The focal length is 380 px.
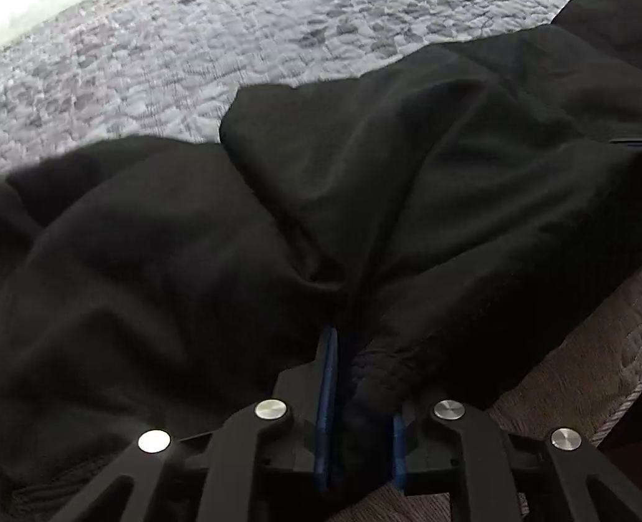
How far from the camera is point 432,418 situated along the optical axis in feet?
0.239

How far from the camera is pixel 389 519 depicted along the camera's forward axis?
0.137 m

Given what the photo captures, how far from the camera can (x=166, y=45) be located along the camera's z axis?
0.295 meters

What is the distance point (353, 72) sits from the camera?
0.840 ft

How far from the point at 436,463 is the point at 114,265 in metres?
0.141

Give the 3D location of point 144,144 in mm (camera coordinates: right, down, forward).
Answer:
(-92, -58, 174)

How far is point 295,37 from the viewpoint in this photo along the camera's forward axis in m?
0.281

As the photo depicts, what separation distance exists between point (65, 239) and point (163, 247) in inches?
2.16

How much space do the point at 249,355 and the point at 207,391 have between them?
0.023 metres

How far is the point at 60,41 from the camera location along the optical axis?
342mm

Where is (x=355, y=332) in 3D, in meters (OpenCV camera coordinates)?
(0.013, 0.027, 0.142)

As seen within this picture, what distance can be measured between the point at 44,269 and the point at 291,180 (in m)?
0.125

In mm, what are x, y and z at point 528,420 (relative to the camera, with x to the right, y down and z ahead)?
(97, 79, 152)

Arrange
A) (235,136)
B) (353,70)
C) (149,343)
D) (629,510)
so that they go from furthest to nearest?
(353,70) → (235,136) → (149,343) → (629,510)

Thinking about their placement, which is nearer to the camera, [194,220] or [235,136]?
[194,220]

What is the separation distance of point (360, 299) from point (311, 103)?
11.1 cm

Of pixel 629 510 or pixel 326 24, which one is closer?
pixel 629 510

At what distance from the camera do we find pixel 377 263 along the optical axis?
148mm

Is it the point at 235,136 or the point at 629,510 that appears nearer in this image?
the point at 629,510

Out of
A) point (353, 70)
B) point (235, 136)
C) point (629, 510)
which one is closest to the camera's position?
point (629, 510)

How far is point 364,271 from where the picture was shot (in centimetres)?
14.5

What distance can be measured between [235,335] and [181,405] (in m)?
0.036

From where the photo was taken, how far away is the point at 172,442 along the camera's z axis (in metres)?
0.069
